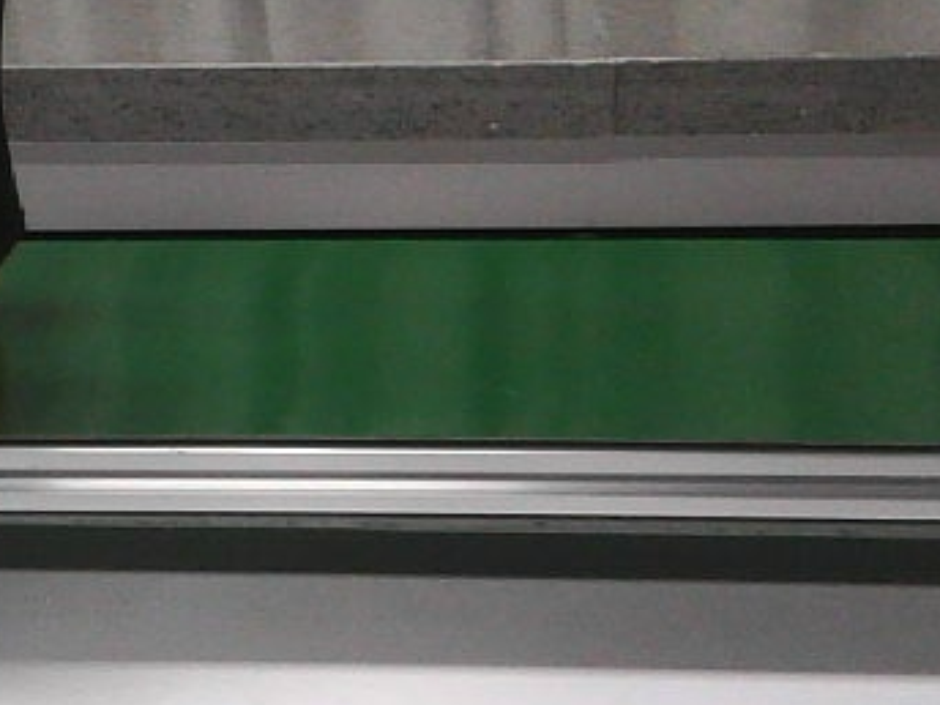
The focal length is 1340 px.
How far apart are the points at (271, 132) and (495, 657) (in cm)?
36.3
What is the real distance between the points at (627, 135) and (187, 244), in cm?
27.1
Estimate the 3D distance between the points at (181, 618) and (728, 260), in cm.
22.0
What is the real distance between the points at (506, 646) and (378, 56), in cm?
35.4
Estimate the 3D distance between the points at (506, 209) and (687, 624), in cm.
34.0
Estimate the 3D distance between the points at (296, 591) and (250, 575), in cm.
1.8
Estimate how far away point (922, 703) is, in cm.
35.9
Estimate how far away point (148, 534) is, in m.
0.441
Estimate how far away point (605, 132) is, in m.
0.661
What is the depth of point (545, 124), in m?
0.656
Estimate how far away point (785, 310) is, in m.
0.427
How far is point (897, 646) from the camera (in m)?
0.381
